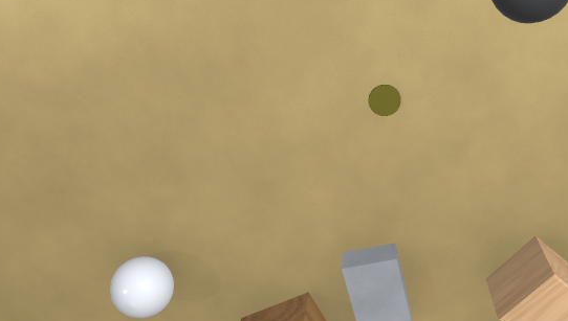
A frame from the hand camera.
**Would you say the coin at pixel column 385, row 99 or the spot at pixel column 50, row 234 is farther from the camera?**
the spot at pixel column 50, row 234

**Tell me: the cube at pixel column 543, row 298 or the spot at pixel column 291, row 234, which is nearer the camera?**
the cube at pixel column 543, row 298

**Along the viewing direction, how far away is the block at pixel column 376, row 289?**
approximately 38.3 cm

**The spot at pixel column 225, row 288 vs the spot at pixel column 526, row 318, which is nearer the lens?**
the spot at pixel column 526, row 318

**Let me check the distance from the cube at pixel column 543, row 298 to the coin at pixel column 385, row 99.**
approximately 15.1 cm

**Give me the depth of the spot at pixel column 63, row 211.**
approximately 41.1 cm

